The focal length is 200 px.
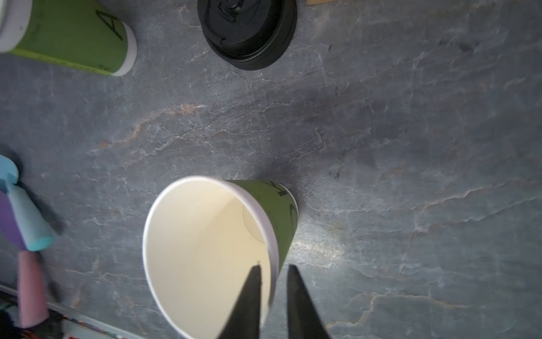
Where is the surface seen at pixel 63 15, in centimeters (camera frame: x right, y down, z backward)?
(-17.5, -12.1, -16.5)

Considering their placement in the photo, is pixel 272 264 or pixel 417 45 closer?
pixel 272 264

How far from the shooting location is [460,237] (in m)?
0.175

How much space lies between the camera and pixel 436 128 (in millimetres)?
170

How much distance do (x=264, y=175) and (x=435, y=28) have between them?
0.195 meters

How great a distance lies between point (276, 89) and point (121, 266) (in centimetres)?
30.7

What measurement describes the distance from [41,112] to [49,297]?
10.78 inches

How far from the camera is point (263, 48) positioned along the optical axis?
0.578ft

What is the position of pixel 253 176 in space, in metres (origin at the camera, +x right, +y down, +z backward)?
(-0.019, 0.007, -0.218)

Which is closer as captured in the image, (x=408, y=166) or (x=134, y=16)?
(x=408, y=166)

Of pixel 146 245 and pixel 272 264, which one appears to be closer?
pixel 272 264

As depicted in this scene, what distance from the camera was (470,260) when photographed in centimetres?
17.5

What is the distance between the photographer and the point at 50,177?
0.985 ft

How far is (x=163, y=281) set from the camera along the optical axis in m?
0.125

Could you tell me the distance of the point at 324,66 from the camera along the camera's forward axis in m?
0.187

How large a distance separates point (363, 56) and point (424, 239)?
6.61 inches

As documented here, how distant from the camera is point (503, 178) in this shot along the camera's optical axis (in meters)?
0.162
